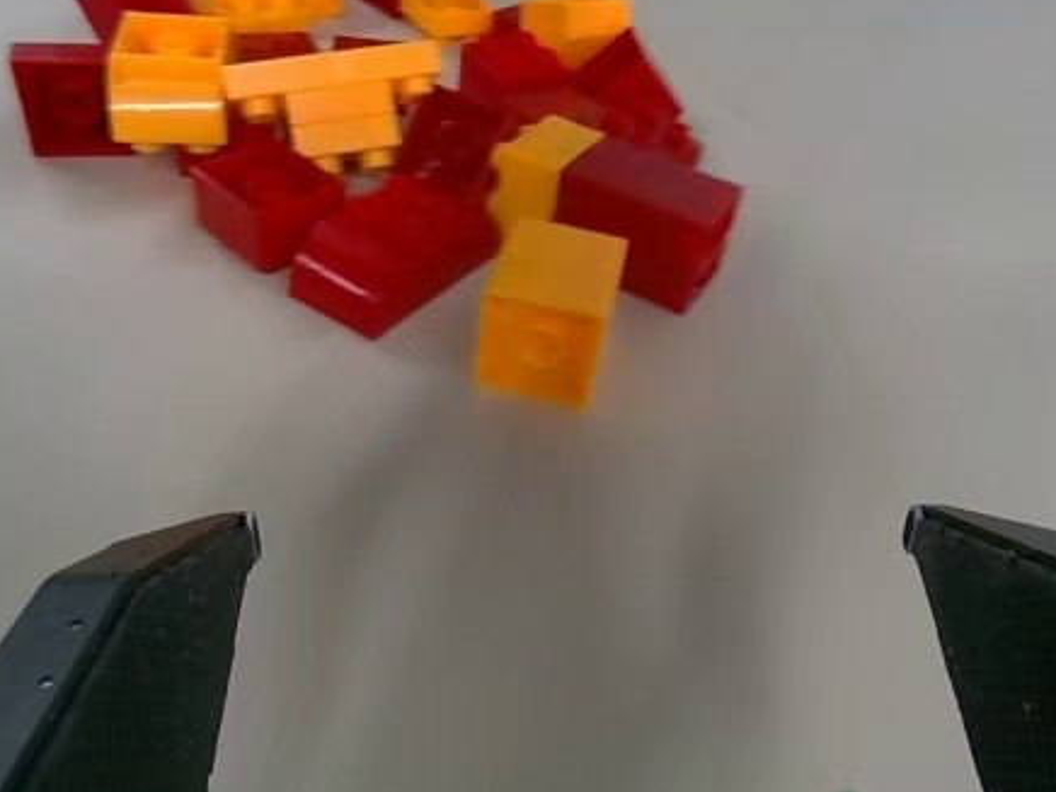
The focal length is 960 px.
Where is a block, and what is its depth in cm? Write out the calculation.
Position in the image: (548, 299)
Edge pixels: (527, 396), (566, 226)
Size in pixels = √((566 − 527)² + (396 − 226)²) = 174 px
Real size ≈ 4.5 cm
Depth = focal length × real size / size in pixels = 960 × 4.5 / 174 = 24.8 cm
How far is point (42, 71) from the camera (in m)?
0.273
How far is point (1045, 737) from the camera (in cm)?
7.7
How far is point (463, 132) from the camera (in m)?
0.285
